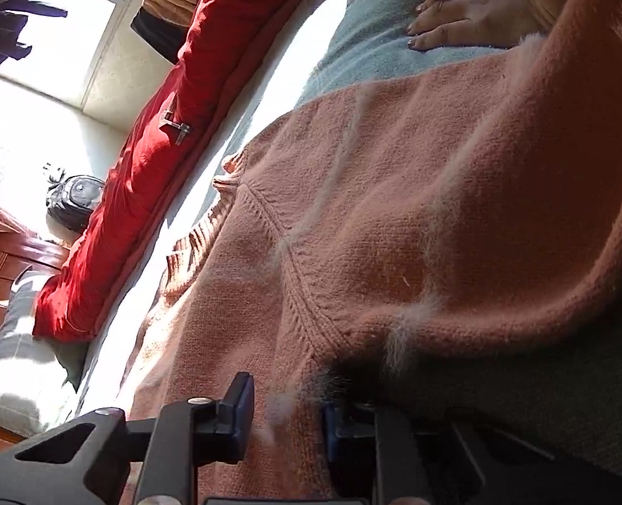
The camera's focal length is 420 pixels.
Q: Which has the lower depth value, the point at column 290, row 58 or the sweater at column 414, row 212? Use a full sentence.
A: In the comparison between the point at column 290, row 58 and the sweater at column 414, row 212, the closer to the camera is the sweater at column 414, row 212.
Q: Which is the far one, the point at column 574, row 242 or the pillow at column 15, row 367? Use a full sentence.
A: Of the point at column 574, row 242 and the pillow at column 15, row 367, the more distant from the viewpoint is the pillow at column 15, row 367.
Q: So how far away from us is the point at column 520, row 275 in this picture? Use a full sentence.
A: From where the picture was taken, the point at column 520, row 275 is about 98 mm away.
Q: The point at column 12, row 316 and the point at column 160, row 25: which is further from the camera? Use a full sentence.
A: Comparing the point at column 12, row 316 with the point at column 160, row 25, the object at greater depth is the point at column 160, row 25.
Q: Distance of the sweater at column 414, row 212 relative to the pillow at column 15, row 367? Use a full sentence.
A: A straight line from the pillow at column 15, row 367 to the sweater at column 414, row 212 would be 1488 mm long.
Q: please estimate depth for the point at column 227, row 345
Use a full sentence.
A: The point at column 227, row 345 has a depth from the camera of 204 mm.
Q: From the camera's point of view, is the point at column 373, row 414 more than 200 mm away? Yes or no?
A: no
